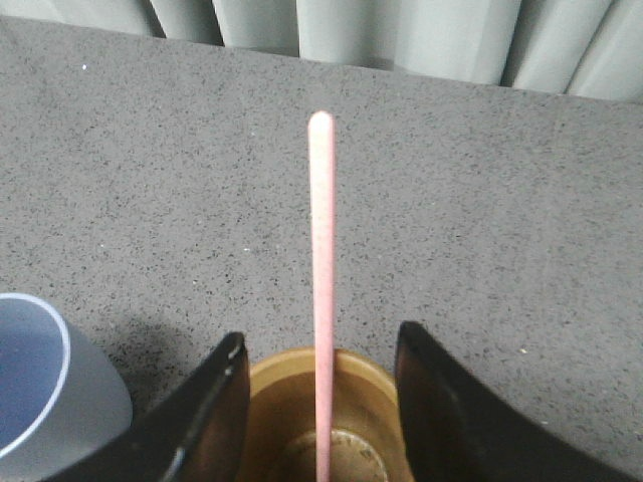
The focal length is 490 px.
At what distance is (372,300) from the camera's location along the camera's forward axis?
0.336 m

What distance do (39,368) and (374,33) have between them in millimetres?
386

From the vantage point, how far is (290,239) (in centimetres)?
36.7

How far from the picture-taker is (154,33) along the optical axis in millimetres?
519

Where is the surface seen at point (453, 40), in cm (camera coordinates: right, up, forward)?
(11.4, 15.9, 41.9)

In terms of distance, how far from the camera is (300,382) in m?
0.202

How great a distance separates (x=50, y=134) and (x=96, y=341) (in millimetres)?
214

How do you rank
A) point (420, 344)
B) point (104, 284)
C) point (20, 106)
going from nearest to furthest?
point (420, 344)
point (104, 284)
point (20, 106)

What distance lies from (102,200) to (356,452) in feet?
0.922

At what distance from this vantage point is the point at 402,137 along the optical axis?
41.2 cm

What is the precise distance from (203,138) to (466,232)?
0.232 meters

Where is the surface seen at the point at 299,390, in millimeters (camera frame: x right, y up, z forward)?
(-8, -67, 208)

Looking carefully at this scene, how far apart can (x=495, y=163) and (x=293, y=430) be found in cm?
26.3

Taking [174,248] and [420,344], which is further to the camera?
[174,248]

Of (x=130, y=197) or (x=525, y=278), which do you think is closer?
(x=525, y=278)

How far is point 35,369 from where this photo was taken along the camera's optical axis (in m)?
0.280

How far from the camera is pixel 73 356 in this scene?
0.218m

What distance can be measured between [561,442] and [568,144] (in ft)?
1.239

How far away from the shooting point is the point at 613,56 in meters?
0.387

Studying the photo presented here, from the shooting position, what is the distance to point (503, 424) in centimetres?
7.4

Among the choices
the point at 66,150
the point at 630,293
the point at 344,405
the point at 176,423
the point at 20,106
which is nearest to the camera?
the point at 176,423

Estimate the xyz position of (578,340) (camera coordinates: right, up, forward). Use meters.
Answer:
(0.163, -0.070, 0.312)

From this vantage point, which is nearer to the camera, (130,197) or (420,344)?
(420,344)
